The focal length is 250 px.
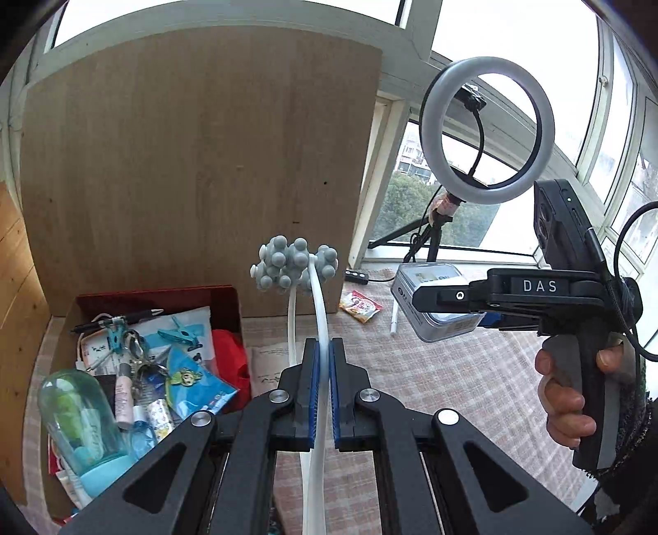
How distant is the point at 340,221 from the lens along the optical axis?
0.337 m

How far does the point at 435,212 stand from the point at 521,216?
0.545m

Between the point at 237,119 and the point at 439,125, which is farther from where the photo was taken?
the point at 439,125

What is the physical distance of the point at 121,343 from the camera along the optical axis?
22.0 centimetres

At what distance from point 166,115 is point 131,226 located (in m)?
0.146

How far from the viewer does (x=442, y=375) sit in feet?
1.169

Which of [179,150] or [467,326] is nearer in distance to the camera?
[467,326]

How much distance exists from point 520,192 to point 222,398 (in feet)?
1.690

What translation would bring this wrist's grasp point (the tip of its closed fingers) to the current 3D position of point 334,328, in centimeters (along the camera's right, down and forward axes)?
(1.6, 4.3, 26.4)

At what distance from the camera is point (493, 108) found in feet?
1.011

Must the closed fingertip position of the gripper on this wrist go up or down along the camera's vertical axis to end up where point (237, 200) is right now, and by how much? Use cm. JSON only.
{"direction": "up", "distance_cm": 13.1}

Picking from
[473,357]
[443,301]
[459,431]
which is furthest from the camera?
[473,357]

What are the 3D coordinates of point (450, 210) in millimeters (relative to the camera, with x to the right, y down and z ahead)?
(209, -115, 374)

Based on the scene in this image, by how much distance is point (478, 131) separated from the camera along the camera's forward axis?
1.124 ft

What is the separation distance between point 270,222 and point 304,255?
19.0cm

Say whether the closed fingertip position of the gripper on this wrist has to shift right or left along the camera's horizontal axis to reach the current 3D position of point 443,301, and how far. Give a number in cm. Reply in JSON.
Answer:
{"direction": "right", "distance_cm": 7.9}

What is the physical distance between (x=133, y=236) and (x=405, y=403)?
0.435 meters

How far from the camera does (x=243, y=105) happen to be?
22.6 centimetres

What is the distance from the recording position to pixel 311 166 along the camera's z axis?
288 mm

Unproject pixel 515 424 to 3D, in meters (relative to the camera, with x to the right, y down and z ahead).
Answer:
(0.330, 0.251, 0.288)

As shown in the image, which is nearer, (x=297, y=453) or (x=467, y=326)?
(x=467, y=326)

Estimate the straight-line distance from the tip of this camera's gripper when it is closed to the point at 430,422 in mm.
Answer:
73

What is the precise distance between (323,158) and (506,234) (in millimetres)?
726

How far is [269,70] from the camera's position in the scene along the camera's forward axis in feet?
0.692

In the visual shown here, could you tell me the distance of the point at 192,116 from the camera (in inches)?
8.44

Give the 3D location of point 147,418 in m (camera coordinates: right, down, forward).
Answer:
(-0.160, 0.126, 0.160)

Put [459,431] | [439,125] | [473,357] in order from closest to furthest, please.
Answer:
[459,431]
[439,125]
[473,357]
